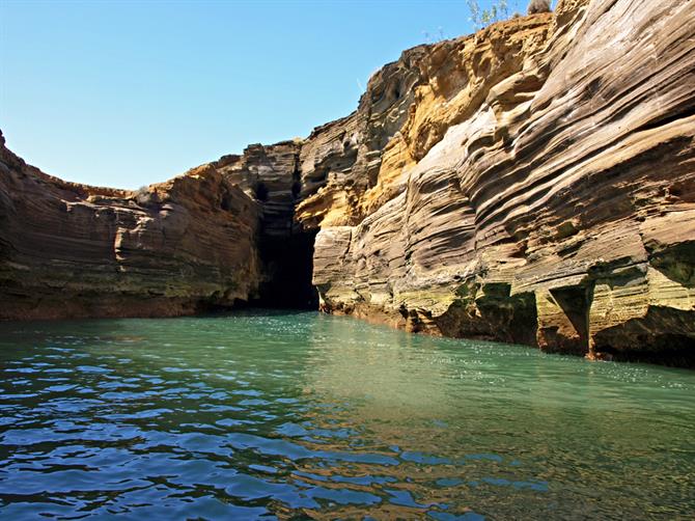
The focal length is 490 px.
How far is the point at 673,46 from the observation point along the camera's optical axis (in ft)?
29.9

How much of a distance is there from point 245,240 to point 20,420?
3027 cm

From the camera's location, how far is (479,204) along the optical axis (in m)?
16.5

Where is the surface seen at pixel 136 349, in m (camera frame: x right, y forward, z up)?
(-5.23, 12.16, -2.20)

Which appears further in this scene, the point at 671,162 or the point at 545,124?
the point at 545,124

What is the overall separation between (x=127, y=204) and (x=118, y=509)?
23.6 m

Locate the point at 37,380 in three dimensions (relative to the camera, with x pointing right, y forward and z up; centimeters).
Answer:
(-497, 787, -192)

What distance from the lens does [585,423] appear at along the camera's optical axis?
19.6 ft

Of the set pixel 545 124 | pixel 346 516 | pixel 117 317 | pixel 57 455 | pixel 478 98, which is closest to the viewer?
pixel 346 516

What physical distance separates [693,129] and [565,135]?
3661 mm

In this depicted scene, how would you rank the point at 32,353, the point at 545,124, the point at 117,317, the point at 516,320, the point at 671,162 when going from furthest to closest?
the point at 117,317 > the point at 516,320 > the point at 545,124 > the point at 32,353 > the point at 671,162

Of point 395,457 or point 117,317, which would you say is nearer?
point 395,457

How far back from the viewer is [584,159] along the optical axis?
1127 cm

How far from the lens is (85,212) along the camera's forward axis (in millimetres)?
22656

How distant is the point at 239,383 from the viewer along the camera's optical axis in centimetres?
823

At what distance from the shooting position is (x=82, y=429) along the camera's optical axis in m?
5.44

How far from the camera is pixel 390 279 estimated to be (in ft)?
83.0

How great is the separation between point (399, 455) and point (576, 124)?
9.95 metres

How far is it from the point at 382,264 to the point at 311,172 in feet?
58.6

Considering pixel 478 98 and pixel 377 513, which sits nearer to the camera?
pixel 377 513

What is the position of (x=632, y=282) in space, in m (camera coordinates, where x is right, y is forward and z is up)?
(5.58, 9.61, -0.44)

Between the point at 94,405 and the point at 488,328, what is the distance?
506 inches

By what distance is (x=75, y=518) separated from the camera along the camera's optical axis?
3.41m
